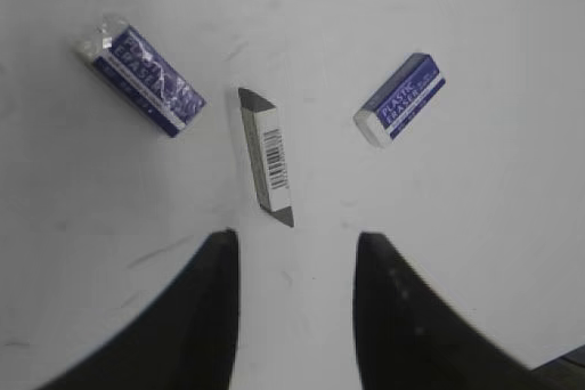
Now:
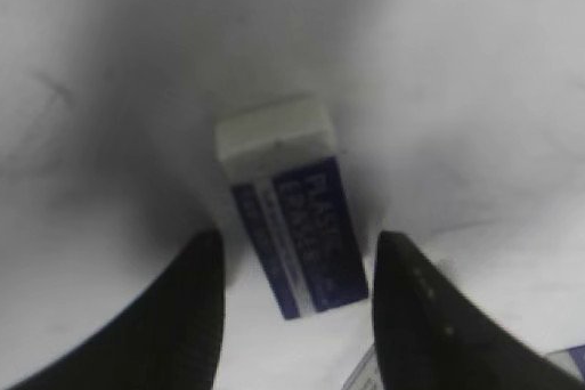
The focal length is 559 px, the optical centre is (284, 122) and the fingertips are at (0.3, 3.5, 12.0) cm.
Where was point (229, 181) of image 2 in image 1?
[90, 60]
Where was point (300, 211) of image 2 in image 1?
[133, 62]
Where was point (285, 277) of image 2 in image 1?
[154, 108]
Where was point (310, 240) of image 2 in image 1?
[149, 77]
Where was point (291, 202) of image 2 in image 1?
[125, 58]
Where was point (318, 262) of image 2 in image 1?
[162, 89]
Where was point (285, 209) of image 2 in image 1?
[125, 63]
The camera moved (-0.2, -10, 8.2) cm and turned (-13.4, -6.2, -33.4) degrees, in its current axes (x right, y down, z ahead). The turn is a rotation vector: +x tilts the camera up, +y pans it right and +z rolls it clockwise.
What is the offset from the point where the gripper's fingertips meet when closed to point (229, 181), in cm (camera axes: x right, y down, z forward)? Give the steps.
Match in image 1: (90, 60)
Lens distortion: small
Without the rotation = (90, 60) rotated by (13.4, 6.2, 33.4) degrees = (248, -154)
Shift in y = -154 - 181 = -335 px
Pixels from centre = -154 - 122 = -276 px
Depth = (focal length * move down - pixels from centre * move ahead) / shift = (559 * (-10) - (-276) * 8.2) / (-335) = (-5590 - (-2263.2)) / (-335) = -3326.8 / (-335) = 9.9 cm
Right of the camera = (x - centre x) * depth / focal length = (229 - 284) * 9.9 / 559 = -1.0 cm
Down from the camera = (y - centre y) * depth / focal length = (181 - 122) * 9.9 / 559 = 1.0 cm
From the fingertips = (right, down, depth) - fingertips = (-1.0, 1.0, 9.9) - (0.3, 3.5, 12.0) = (-1.3, -2.5, -2.1) cm
Between the fingers? no
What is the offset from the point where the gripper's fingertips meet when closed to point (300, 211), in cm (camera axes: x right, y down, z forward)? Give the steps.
Match in image 1: (133, 62)
Lens distortion: small
Without the rotation = (133, 62) rotated by (13.4, 6.2, 33.4) degrees = (284, -128)
Shift in y = -128 - 211 = -339 px
Pixels from centre = -128 - 122 = -250 px
Depth = (focal length * move down - pixels from centre * move ahead) / shift = (559 * (-10) - (-250) * 8.2) / (-339) = (-5590 - (-2050)) / (-339) = -3540 / (-339) = 10.4 cm
Right of the camera = (x - centre x) * depth / focal length = (300 - 284) * 10.4 / 559 = 0.3 cm
Down from the camera = (y - centre y) * depth / focal length = (211 - 122) * 10.4 / 559 = 1.7 cm
From the fingertips = (right, down, depth) - fingertips = (0.3, 1.7, 10.4) - (0.3, 3.5, 12.0) = (0.0, -1.8, -1.6) cm
Between the fingers? no
